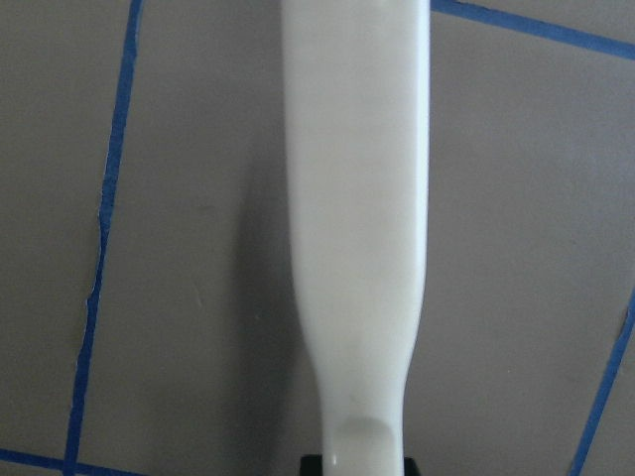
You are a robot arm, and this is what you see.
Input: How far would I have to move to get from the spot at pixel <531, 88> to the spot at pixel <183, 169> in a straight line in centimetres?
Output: About 25.4 cm
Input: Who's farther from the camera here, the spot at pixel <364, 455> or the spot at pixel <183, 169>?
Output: The spot at pixel <183, 169>
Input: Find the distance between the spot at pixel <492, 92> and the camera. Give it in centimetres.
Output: About 32.4 cm
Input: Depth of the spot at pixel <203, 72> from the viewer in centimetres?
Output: About 31.8 cm
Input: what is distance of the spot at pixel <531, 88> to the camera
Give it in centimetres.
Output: About 32.4 cm
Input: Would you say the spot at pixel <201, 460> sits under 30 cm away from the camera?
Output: Nope
